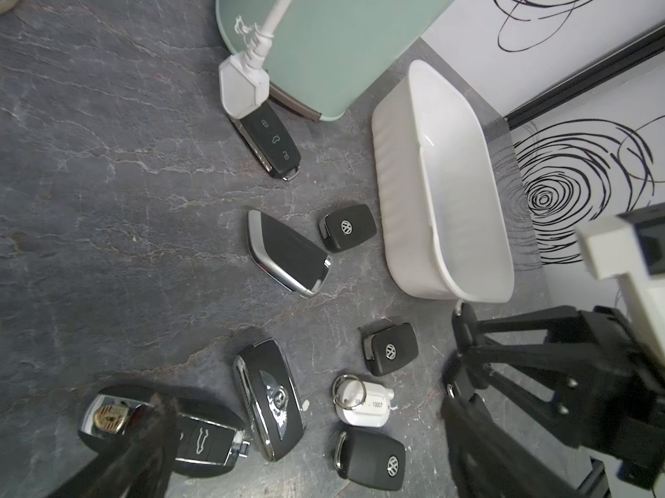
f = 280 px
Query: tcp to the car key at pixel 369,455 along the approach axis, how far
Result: 0.058 m
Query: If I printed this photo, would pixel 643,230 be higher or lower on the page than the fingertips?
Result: Higher
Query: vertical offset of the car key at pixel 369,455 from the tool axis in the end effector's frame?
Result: Down: 0.131 m
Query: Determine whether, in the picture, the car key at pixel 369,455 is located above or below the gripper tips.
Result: Below
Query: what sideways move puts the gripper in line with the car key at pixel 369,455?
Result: Right: 0.044 m
